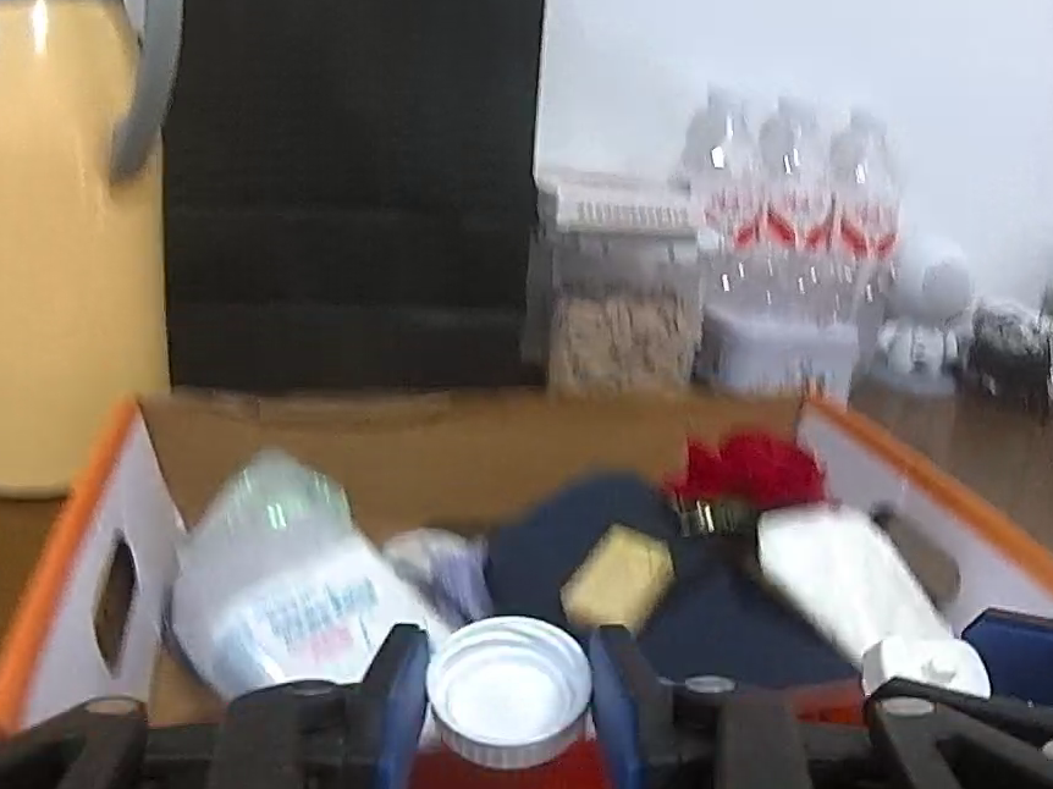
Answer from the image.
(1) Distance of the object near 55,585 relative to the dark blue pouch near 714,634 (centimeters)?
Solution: approx 20.1 cm
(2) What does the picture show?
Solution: A gripper holds a round white lid over an open, orange-rimmed box of assorted items, with a yellow jug and clear bottles behind it.
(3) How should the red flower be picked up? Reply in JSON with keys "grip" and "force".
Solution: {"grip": "by the base below the petals", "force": "gentle"}
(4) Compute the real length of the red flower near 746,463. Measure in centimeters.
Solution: That's around 4.9 cm.
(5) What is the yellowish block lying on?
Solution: It is lying on a dark navy cloth-like item inside the box.
